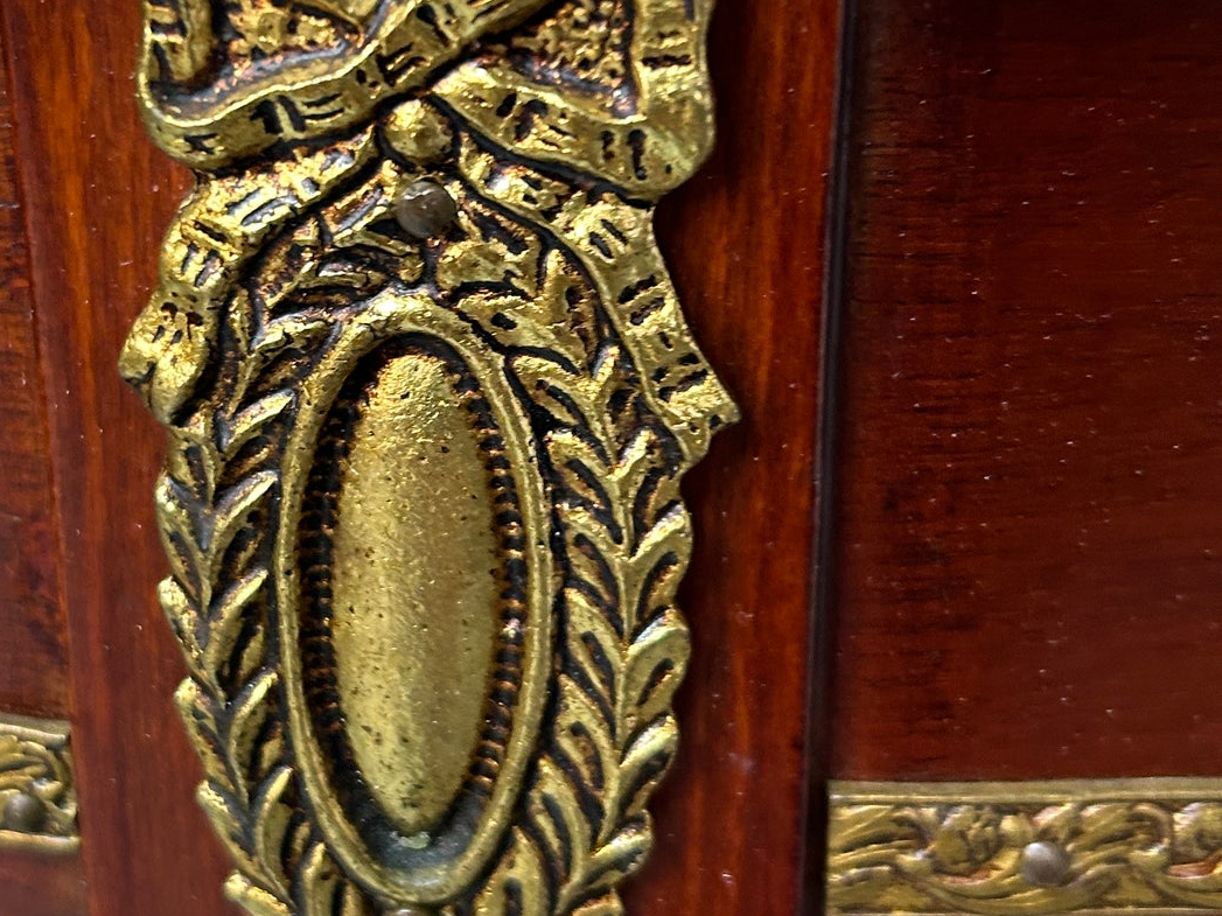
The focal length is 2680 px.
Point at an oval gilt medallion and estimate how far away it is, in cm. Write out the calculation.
Pixel: (413, 589)
Opposite edges: (413, 347), (413, 832)
Apparent size = 832 - 347 = 485 px
Real size ≈ 3.0 cm
Depth = focal length · real size / apparent size = 2680 · 3.0 / 485 = 16.6 cm
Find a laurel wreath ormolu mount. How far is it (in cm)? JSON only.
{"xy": [428, 441], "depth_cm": 16.3}
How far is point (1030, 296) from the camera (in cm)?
16.0
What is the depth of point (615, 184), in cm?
15.5
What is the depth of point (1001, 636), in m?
0.170
